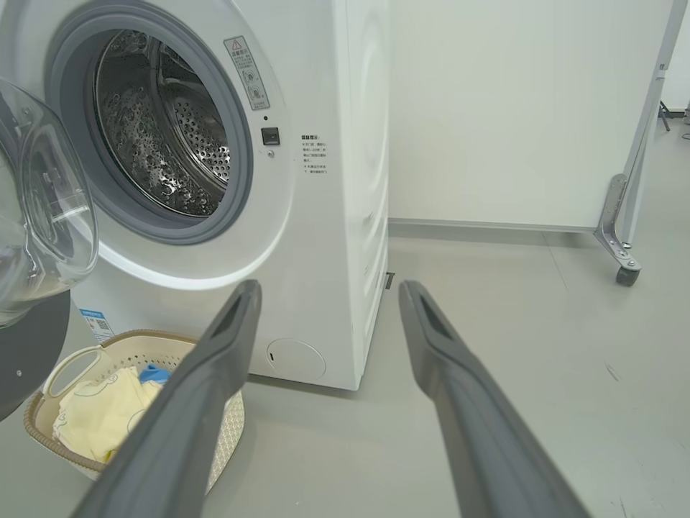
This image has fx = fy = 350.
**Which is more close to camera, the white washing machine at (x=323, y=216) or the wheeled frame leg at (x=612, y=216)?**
white washing machine

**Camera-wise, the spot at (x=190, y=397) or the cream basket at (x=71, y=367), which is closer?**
spot at (x=190, y=397)

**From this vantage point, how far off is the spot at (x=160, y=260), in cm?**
58.4

